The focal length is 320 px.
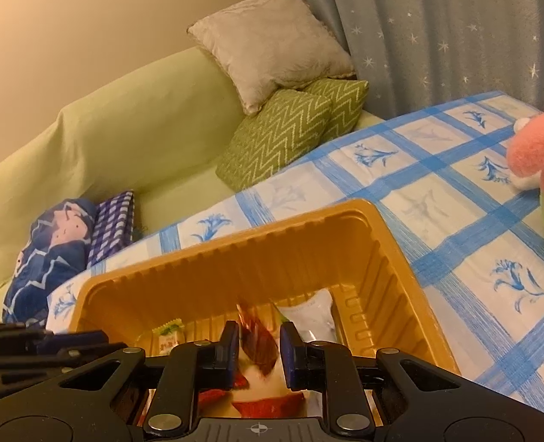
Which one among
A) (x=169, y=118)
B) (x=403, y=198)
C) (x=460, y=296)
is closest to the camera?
(x=460, y=296)

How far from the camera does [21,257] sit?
0.87m

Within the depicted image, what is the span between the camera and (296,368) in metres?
0.09

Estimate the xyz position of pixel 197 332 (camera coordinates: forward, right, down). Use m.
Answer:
(0.274, -0.068, 0.101)

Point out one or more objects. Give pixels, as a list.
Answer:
- blurred red candy [254, 337]

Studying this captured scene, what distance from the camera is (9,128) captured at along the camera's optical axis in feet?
3.32

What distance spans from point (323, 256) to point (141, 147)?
1.01m

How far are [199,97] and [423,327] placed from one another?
43.10 inches

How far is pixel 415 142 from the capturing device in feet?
1.34

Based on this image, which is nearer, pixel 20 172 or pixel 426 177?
pixel 426 177

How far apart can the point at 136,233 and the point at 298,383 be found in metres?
0.98

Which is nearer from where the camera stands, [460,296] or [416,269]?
[460,296]

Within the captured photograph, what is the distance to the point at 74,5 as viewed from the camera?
0.92 metres

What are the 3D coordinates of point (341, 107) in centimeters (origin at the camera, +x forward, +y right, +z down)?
(86.5, 20.0, -32.5)

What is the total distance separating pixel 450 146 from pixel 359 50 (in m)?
0.73

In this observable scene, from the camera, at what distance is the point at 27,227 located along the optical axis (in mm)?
1046

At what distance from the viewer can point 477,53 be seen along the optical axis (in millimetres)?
534

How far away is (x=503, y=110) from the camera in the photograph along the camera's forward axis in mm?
435
